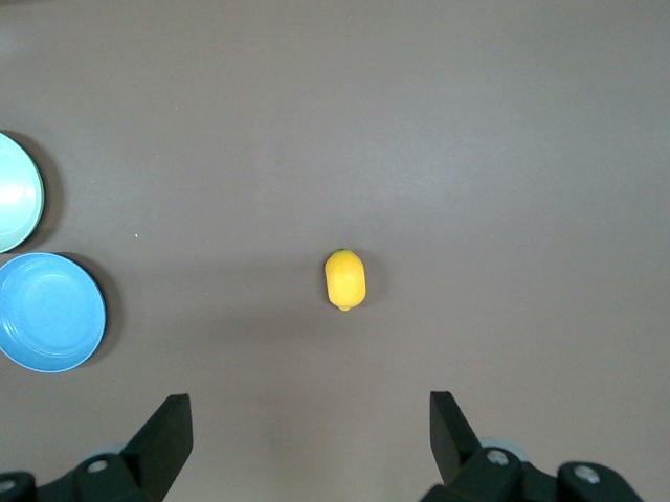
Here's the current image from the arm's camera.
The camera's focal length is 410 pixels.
- How much left-right adjustment before the fingers are lined up with the lemon located at 345,272 (centimeters)? Leave out the unit. Positive means left.
= -2.6
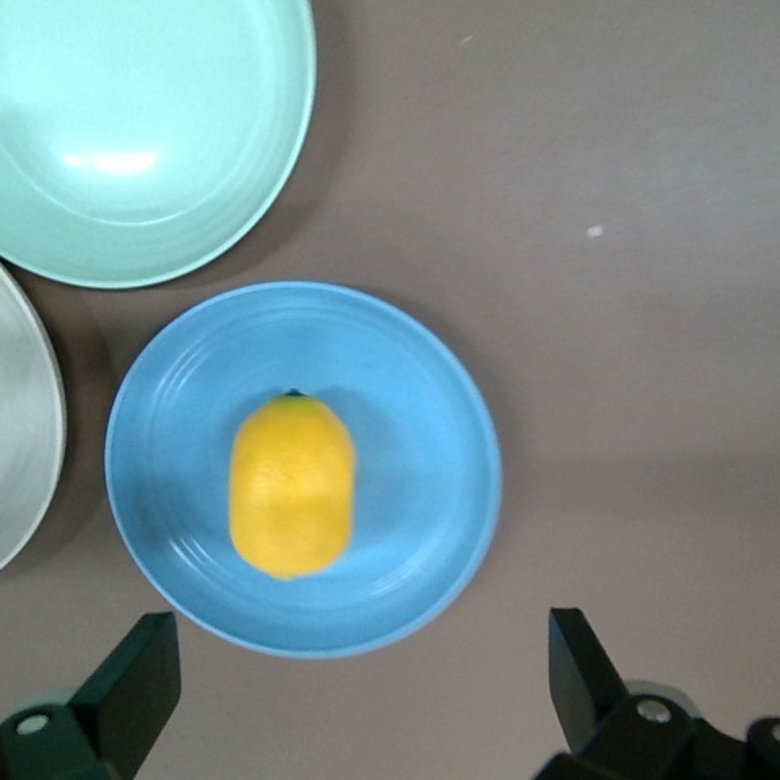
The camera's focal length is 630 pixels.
- How much left-right adjustment before the fingers are lined up with the blue plate located at 259,342 (centimeters)? Leave out the unit. Count left as positive.
= +5.9
